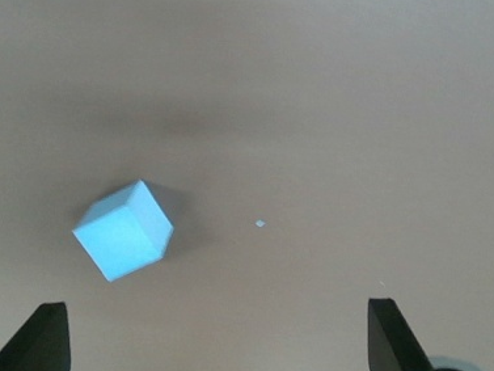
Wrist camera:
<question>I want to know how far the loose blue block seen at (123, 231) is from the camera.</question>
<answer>46.1 cm.</answer>
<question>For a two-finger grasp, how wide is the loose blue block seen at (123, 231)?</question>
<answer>8.1 cm.</answer>
